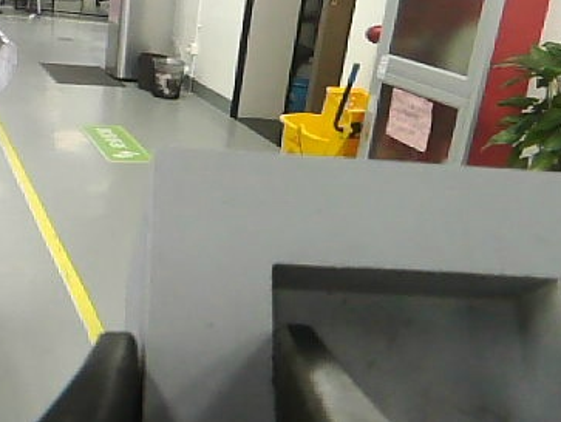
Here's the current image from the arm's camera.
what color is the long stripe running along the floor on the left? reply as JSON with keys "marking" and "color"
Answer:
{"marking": "stripe", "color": "yellow"}
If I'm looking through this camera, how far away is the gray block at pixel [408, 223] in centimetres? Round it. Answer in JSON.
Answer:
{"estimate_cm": 13}
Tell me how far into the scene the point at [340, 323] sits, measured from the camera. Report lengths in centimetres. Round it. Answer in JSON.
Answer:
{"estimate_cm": 14}
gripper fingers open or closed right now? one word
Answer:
Open
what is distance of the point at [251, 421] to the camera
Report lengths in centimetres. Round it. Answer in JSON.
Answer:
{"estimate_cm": 11}
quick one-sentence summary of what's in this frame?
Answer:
A gray box-like object with a rectangular recess fills the foreground near the dark gripper fingers, with an indoor floor, a yellow mop bucket, a door and a leafy plant behind it.
